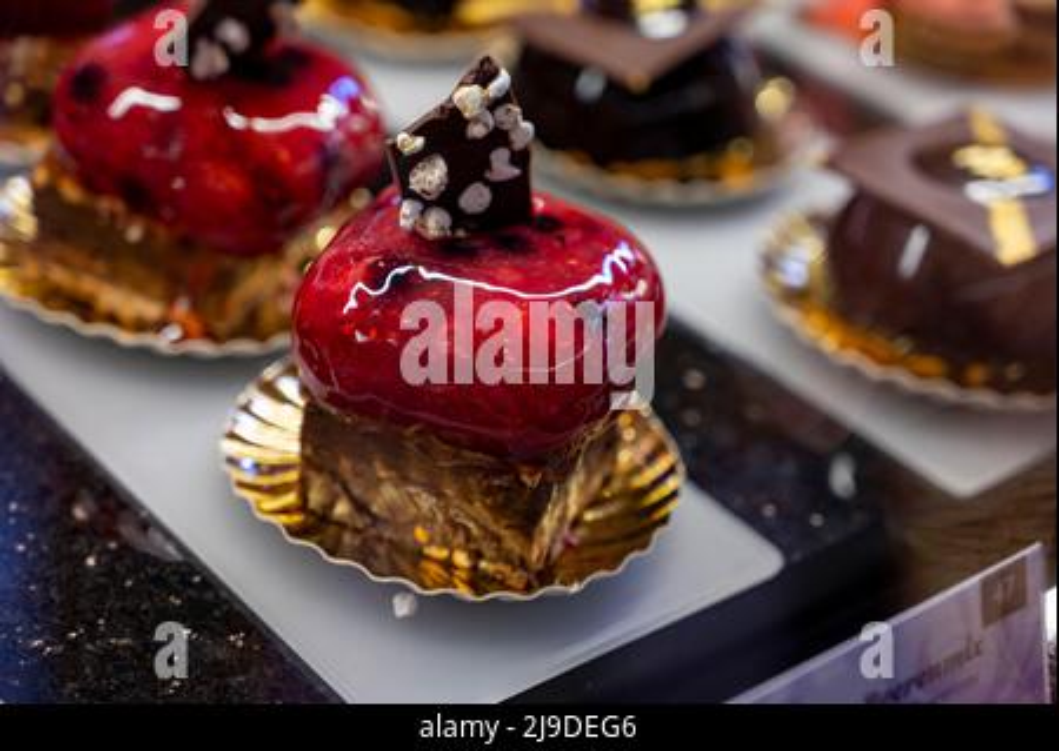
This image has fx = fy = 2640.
If you measured the gold paper doily at (x=575, y=568) with a tape, what would you get along its longest side? I need it in cm. Reply in plain English.
Around 8.8 cm long.
How far apart, point to point, are the white price card at (x=937, y=650) and the chocolate shaving garnish at (x=467, y=161)? I need it in cm. Reply in plain English.
Straight line: 12.6 cm.
Estimate the actual length of the red mirror glaze dome at (x=478, y=264). I need it in cm. Reply in plain English.
Looks like 6.8 cm.
What distance is the gold paper doily at (x=575, y=568) from the camera at? I need it in cm. Reply in plain English.
About 50.9 cm from the camera.
